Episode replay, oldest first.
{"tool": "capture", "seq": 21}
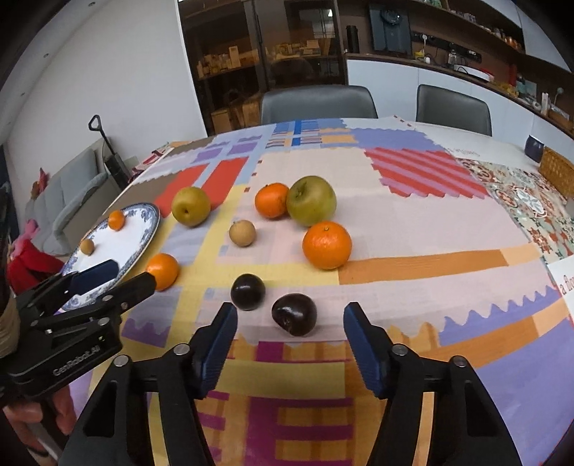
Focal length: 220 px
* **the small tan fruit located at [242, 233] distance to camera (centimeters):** 20.5
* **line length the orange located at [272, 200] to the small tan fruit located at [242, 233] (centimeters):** 4.7
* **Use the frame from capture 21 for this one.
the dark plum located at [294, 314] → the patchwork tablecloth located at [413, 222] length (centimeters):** 16.7
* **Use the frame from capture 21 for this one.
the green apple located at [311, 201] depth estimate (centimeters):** 19.6
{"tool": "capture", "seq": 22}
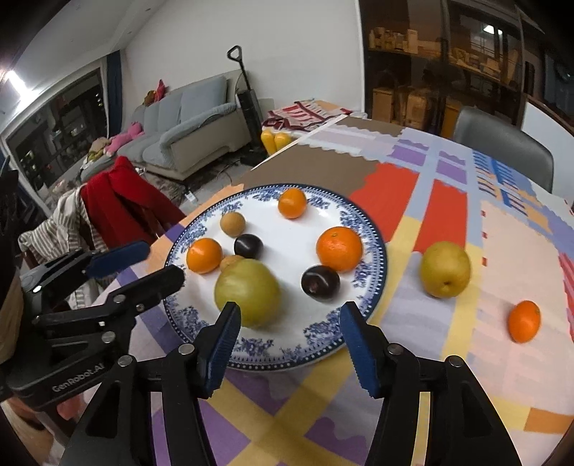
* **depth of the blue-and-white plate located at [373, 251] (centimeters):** 19.2
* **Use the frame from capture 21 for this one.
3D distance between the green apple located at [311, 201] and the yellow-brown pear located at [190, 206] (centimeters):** 13.7
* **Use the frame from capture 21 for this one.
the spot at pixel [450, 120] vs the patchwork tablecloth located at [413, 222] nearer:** patchwork tablecloth located at [413, 222]
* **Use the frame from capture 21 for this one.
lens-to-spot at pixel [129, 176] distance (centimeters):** 152.6
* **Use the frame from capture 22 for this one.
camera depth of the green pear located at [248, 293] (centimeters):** 14.0
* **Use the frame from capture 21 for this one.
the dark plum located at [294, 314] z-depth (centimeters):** 13.5
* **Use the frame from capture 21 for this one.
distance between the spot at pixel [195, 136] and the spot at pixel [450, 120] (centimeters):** 166.7
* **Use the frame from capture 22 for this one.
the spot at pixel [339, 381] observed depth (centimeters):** 13.4
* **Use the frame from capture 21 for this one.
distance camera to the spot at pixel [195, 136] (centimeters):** 146.2
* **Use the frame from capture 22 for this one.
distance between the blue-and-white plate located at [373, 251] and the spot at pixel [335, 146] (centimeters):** 27.1
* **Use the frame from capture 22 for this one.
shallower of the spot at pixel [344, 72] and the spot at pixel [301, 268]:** spot at pixel [301, 268]
